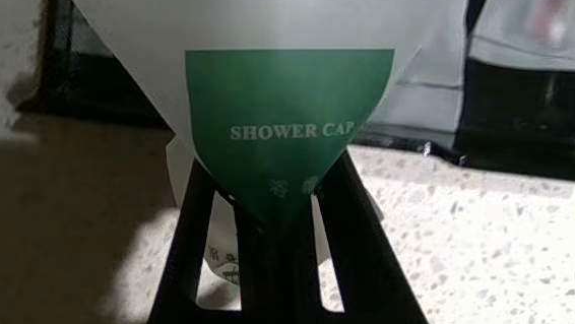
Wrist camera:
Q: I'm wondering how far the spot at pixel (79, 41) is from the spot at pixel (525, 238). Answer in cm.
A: The actual distance between the spot at pixel (525, 238) and the spot at pixel (79, 41) is close to 19.5 cm.
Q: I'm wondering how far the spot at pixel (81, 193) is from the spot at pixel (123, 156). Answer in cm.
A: The actual distance between the spot at pixel (123, 156) and the spot at pixel (81, 193) is close to 2.1 cm.
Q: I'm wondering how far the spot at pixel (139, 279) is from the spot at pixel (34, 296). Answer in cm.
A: The actual distance between the spot at pixel (34, 296) and the spot at pixel (139, 279) is close to 4.1 cm.
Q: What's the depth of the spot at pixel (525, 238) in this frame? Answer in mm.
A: From the viewpoint of this photo, the spot at pixel (525, 238) is 283 mm away.
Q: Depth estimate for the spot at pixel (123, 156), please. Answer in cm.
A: The distance between the lens and the spot at pixel (123, 156) is 24.0 cm.
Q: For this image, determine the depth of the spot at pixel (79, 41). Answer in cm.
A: The range from the camera to the spot at pixel (79, 41) is 19.5 cm.
